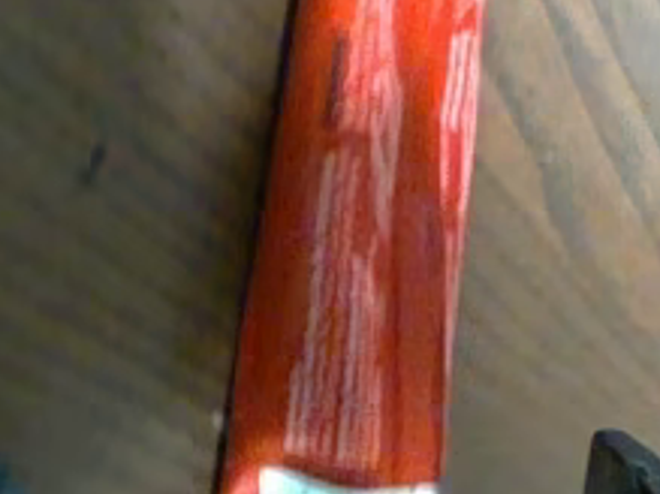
How far are pixel 610,194 and pixel 519,260 from each other? I need it in centimeters. ~3.1 cm
Give the depth of pixel 131,215 relative to the camera. I need it in centimeters. ~10.5 cm
Checking: how far is pixel 646,31 from my camera right now? I need it in centimeters. ~18.6 cm
Pixel 25,486 is how far from the camera? I need it in centimeters. ~10.1 cm
